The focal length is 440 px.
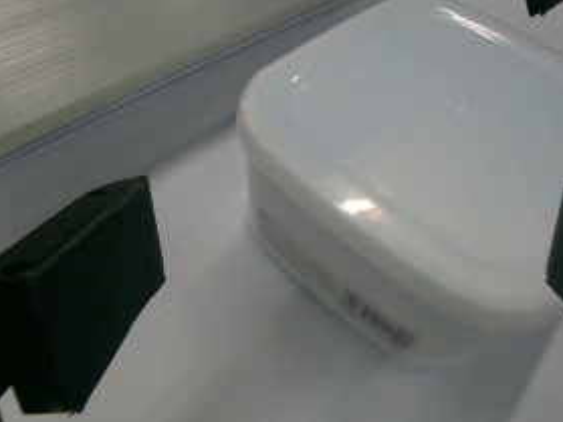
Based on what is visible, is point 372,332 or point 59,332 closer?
point 59,332

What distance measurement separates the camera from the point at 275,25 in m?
0.256

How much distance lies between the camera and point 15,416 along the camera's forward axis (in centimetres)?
14.0

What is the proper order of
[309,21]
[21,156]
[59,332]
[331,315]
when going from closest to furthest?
1. [59,332]
2. [331,315]
3. [21,156]
4. [309,21]

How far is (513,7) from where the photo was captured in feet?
1.029

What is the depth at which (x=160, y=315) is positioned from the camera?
0.160 metres

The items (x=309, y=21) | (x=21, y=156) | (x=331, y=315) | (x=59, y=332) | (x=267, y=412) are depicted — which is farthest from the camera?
(x=309, y=21)

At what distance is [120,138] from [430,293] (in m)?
0.158

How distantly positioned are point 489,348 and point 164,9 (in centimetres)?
23.0

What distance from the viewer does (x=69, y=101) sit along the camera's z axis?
0.197m

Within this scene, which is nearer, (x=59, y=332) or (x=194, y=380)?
(x=59, y=332)

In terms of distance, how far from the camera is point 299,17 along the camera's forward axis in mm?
266

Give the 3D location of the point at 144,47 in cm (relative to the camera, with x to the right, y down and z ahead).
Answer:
(-6.7, -8.1, 22.3)

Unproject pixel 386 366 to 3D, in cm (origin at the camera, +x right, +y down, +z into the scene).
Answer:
(3.8, 5.6, 15.4)

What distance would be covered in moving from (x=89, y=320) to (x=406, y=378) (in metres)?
0.115

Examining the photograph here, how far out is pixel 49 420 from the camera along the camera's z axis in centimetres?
14.0

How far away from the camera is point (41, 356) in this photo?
0.068 m

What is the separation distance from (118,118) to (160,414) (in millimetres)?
136

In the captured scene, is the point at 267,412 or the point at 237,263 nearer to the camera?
the point at 267,412

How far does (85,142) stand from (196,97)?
5.7cm

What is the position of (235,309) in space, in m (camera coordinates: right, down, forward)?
(-0.016, 0.036, 0.163)

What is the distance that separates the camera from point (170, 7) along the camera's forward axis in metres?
0.243

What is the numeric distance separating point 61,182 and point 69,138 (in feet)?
0.082
